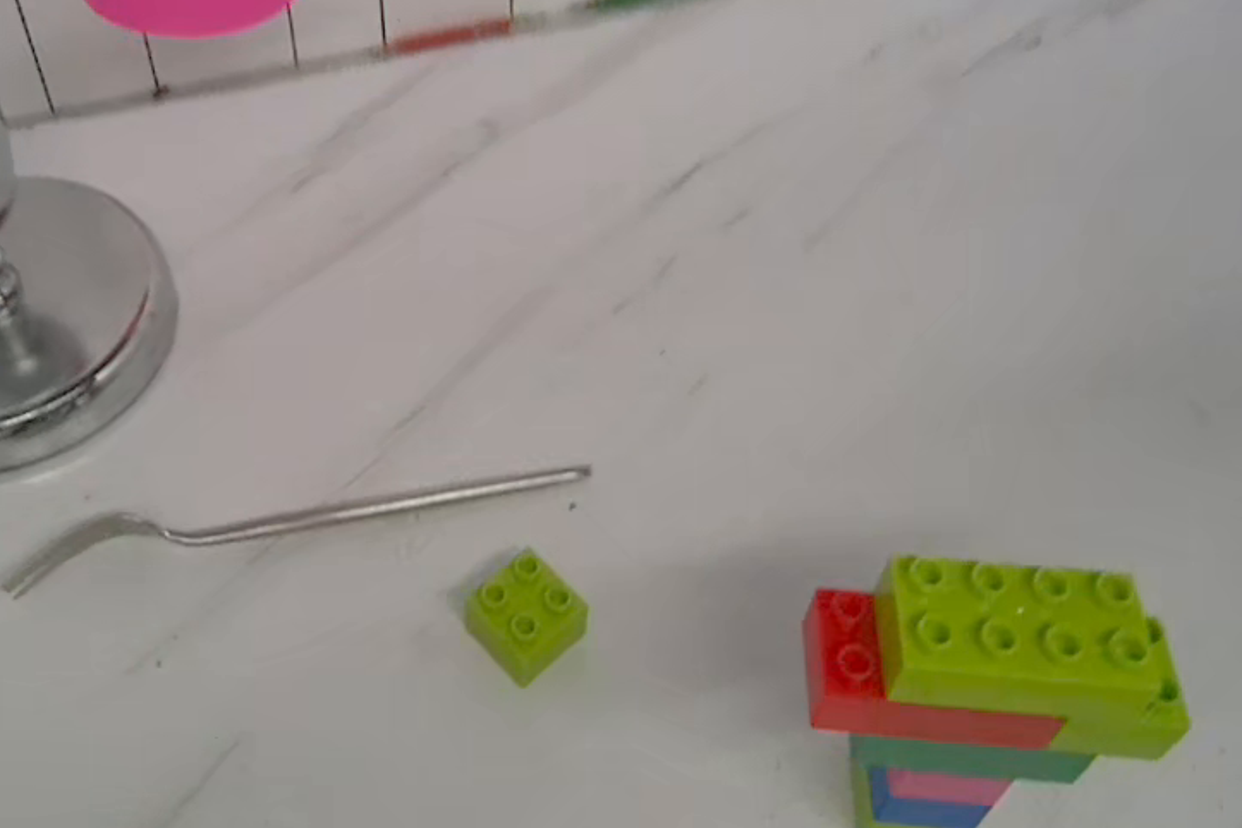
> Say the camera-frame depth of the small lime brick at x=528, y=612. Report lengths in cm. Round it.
That's 40 cm.
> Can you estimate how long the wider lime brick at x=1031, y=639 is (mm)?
Roughly 77 mm.
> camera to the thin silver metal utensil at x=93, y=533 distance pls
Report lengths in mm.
Around 441 mm.
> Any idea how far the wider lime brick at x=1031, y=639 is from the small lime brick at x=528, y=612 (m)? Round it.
It comes to 0.16 m.
